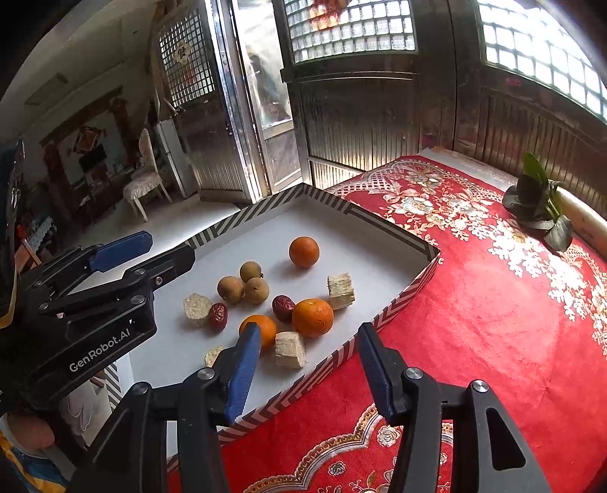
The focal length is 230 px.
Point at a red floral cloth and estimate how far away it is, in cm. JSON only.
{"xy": [474, 303], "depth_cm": 19.2}
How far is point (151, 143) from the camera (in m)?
2.08
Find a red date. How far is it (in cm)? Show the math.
Pixel: (283, 307)
Edge pixels: (279, 320), (285, 296)
Span in pixels = √((285 − 279)² + (320 − 296)²) = 25 px
Physical span ≈ 2.2 cm
Distance from the camera = focal length × physical span / span in pixels = 230 × 2.2 / 25 = 20.2 cm
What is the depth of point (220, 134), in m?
1.61
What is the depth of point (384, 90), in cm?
58.8
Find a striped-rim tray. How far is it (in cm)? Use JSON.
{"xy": [395, 228], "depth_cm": 23.9}
